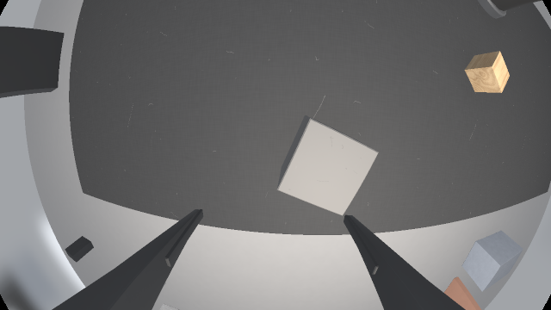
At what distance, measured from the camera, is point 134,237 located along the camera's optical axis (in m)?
1.116

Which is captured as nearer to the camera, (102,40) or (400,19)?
(400,19)

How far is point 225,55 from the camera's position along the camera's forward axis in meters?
0.151

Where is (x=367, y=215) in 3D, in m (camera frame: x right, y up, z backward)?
(0.095, -0.063, -0.176)

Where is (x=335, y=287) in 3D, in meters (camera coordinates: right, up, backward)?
(0.405, -0.895, -1.043)

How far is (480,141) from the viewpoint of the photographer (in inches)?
5.57

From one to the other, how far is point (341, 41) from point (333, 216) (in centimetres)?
16.4

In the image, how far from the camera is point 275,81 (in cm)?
15.4

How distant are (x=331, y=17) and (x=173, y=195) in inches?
9.46

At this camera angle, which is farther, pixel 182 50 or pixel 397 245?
pixel 397 245

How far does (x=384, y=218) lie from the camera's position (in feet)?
0.576

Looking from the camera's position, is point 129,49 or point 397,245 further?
point 397,245

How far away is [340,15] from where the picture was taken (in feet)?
0.435

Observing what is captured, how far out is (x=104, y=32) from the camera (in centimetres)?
14.8

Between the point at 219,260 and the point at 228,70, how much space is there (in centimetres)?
120.8

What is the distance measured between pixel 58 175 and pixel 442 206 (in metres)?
2.783

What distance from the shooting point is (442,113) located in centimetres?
14.2

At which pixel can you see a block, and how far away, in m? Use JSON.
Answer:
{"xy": [325, 166], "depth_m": 0.116}
